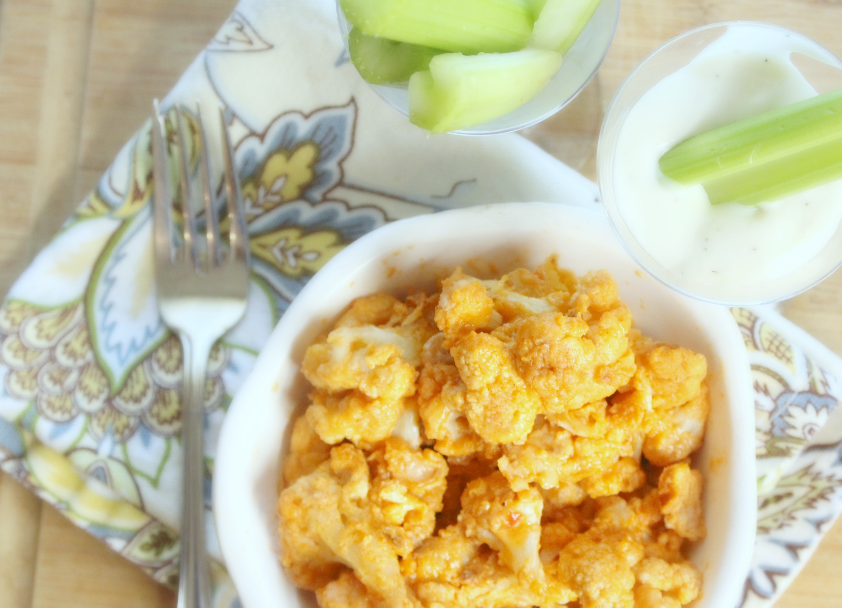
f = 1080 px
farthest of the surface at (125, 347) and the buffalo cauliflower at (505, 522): The surface at (125, 347)
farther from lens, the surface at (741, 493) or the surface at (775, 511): The surface at (775, 511)
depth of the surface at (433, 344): 31.6 cm
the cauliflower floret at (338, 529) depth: 30.2 cm
